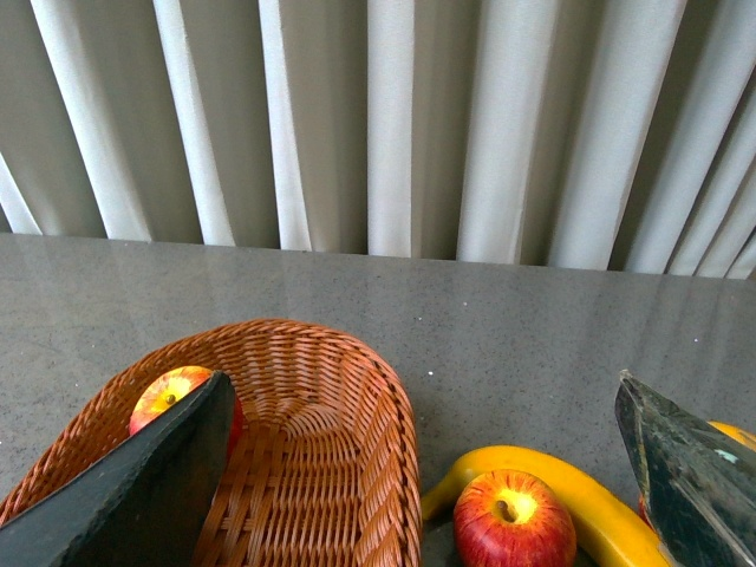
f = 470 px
Judged from the camera's view, is the sentence 'the basket apple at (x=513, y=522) is not on the gripper's left' false or true? True.
If this image were projected onto a see-through screen, is the basket apple on the right or left for viewers on the projector's side? Right.
